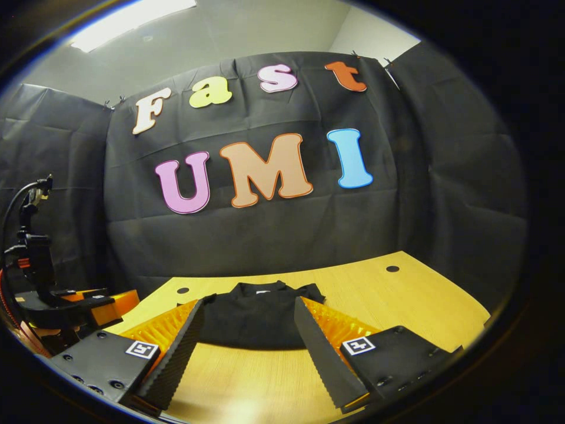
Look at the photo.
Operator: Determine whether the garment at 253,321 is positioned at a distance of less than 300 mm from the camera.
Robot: Nope
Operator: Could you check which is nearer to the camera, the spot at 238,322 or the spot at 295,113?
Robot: The spot at 238,322 is closest.
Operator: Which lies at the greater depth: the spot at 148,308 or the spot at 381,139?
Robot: I think the spot at 381,139.
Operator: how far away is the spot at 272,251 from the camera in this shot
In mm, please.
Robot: Roughly 807 mm from the viewpoint.
